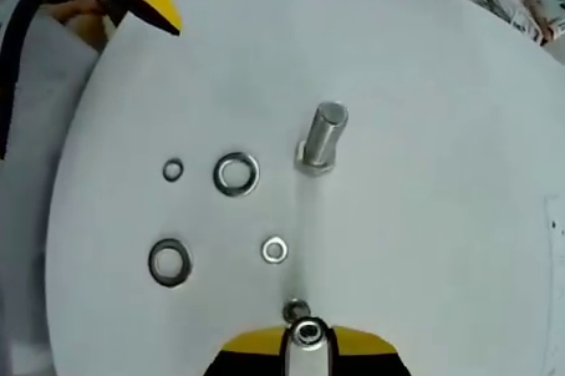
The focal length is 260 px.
Estimate how far from the lens the small washer at (234, 157) is. Give it in millimeters. Don't use digits.
one hundred ninety-six millimetres
Please work out how wide the small washer at (234, 157) is. Give it in millimeters. Don't use digits.
thirty-four millimetres
